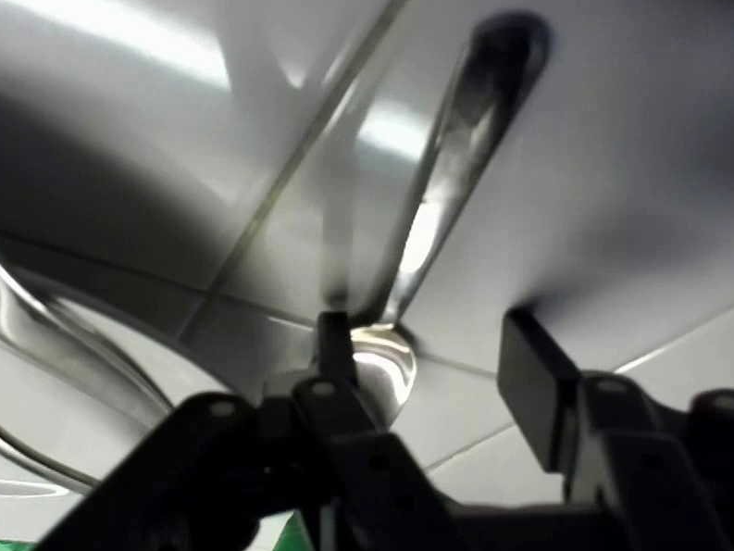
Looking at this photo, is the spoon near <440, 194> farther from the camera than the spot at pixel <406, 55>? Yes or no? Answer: yes
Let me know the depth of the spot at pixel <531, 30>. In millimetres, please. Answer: 104 millimetres
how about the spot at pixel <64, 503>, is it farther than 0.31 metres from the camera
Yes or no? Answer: no
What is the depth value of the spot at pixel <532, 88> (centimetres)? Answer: 11.3 centimetres
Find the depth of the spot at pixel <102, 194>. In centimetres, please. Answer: 13.4 centimetres
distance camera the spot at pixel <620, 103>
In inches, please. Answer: 4.5 inches
